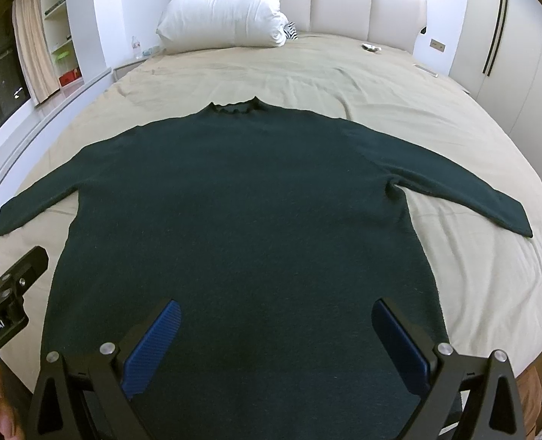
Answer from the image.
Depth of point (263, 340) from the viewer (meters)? 0.18 meters
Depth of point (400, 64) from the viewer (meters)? 0.91 meters
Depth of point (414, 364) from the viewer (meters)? 0.06 meters
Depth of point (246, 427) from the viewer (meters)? 0.13 meters
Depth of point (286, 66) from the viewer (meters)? 0.65 meters
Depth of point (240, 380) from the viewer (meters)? 0.16 meters
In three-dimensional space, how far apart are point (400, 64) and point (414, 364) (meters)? 1.41 meters
